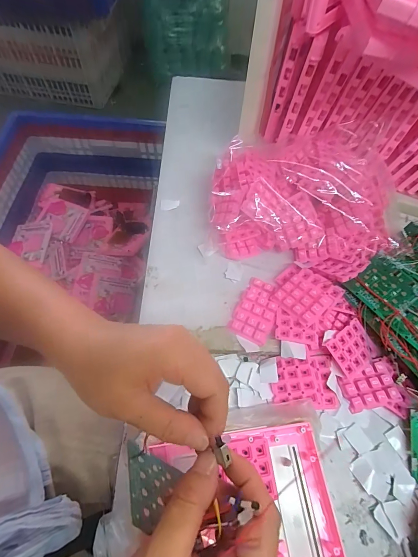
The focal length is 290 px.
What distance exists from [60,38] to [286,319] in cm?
167.3

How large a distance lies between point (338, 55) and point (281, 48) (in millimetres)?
112

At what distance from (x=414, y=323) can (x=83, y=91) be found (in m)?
1.82

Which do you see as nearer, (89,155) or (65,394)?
(65,394)

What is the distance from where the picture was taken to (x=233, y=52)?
1.74 meters

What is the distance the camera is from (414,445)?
32.3 cm

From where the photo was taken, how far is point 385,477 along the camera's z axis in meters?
0.31

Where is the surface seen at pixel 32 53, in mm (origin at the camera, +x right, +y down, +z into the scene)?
(-860, -1097, 1432)

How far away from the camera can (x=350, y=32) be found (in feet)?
1.11

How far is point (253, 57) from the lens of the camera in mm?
390

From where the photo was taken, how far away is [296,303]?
361 millimetres

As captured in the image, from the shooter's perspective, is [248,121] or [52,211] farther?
[52,211]

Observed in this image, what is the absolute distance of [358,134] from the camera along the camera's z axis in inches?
17.01

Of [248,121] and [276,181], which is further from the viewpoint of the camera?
[248,121]

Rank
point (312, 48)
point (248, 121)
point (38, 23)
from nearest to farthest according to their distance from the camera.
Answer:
point (312, 48)
point (248, 121)
point (38, 23)

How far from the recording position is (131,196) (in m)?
1.21

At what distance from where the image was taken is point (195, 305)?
15.24 inches

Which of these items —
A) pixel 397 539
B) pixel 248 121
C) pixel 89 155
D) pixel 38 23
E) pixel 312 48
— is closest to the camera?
pixel 397 539

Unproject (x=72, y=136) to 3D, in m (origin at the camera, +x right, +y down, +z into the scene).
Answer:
(-0.454, -0.473, 0.976)

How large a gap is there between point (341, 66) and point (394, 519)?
515 mm

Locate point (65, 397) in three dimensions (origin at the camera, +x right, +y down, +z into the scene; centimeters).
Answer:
(-18.3, 15.1, 37.4)

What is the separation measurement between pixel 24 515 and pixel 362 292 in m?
0.40

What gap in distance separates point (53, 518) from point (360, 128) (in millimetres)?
569
